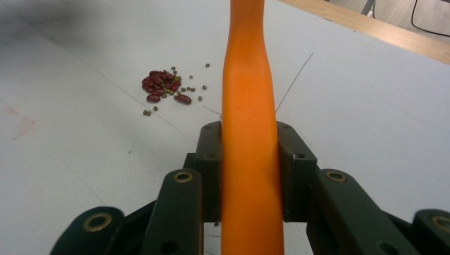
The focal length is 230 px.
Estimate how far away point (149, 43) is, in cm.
31.3
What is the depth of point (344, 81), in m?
0.285
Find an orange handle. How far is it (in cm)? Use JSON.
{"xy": [252, 215], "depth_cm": 7.8}
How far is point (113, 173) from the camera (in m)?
0.205
